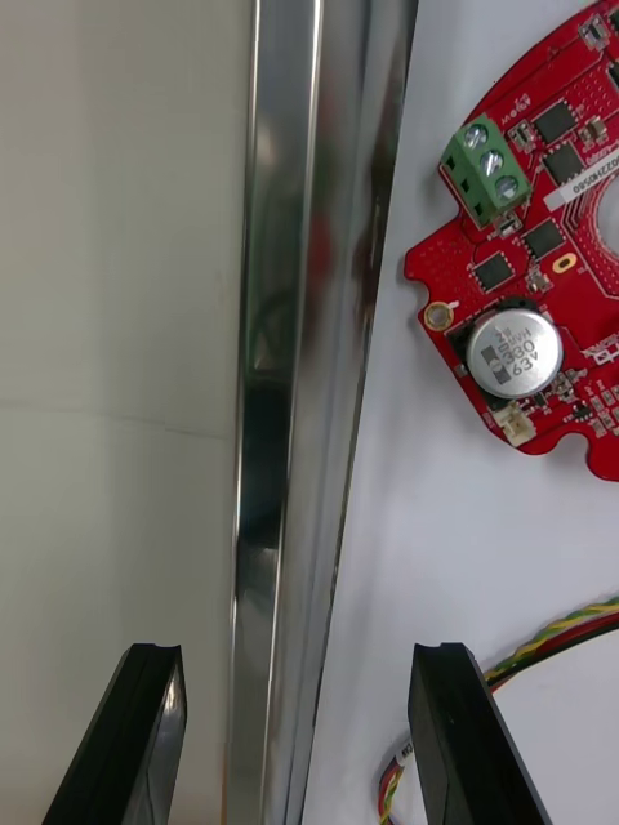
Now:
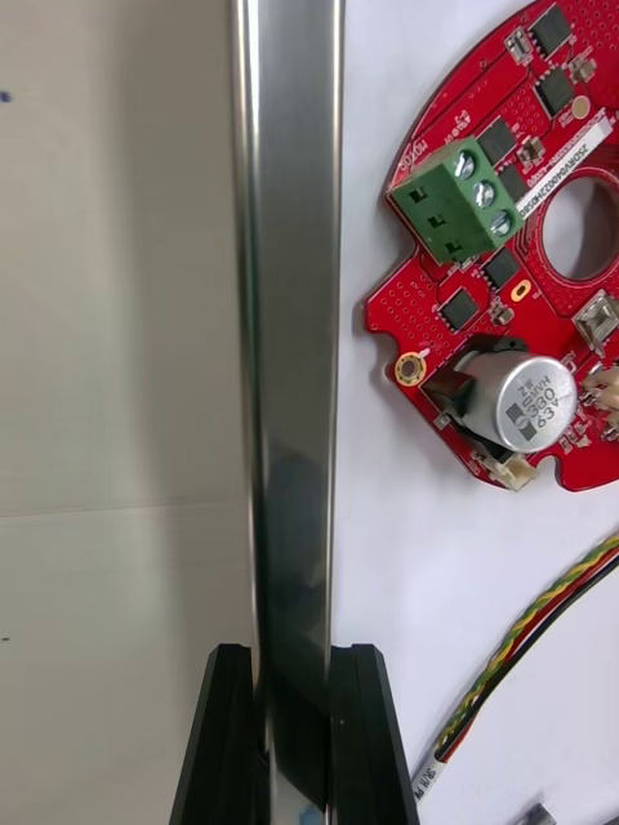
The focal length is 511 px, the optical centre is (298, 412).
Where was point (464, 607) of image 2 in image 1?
out of view
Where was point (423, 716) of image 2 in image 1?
out of view
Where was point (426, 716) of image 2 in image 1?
out of view
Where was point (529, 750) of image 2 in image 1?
out of view
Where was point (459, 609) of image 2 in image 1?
out of view
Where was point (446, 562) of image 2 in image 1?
out of view
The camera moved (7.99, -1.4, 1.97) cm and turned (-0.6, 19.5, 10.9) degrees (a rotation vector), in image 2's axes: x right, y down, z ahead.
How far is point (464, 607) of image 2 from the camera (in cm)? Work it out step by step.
Match in image 1: out of view, so can't triangulate
Estimated depth ≈ 16.1 cm
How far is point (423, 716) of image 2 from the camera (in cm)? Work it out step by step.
Match in image 1: out of view, so can't triangulate
Estimated depth ≈ 17.6 cm
